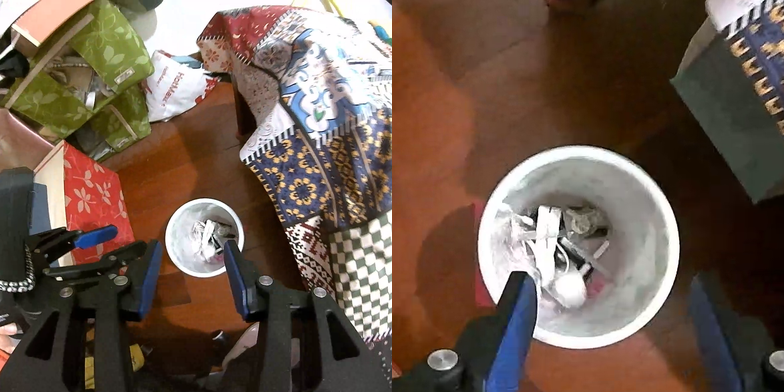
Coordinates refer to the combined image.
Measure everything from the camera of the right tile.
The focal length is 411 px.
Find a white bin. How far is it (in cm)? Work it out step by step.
Pixel: (662, 243)
Edges: (505, 175), (654, 316)
Size in the image = √((654 - 505)² + (316 - 175)²) = 205 px
Physical size ≈ 18.8 cm
Depth = focal length × physical size / size in the image = 411 × 18.8 / 205 = 37.7 cm
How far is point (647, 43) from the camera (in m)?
0.639
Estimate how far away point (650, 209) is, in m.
0.403
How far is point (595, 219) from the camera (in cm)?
51.9
